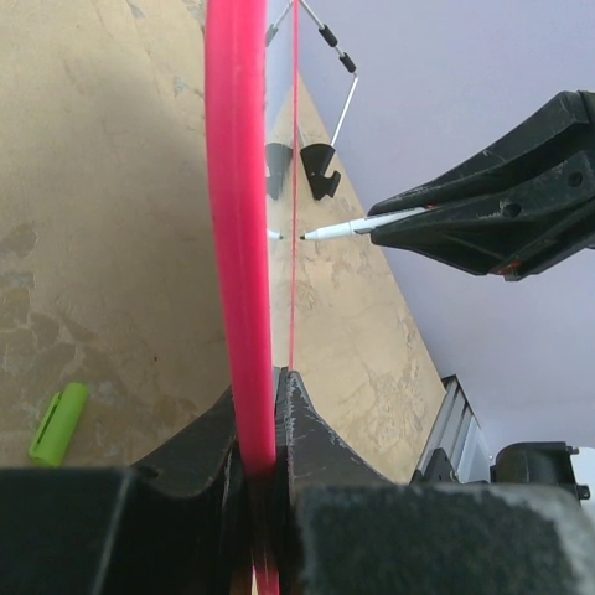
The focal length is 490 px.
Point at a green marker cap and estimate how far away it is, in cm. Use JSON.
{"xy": [58, 424], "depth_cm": 22.5}
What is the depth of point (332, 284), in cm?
54.1
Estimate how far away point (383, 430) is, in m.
0.514
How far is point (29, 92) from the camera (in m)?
0.289
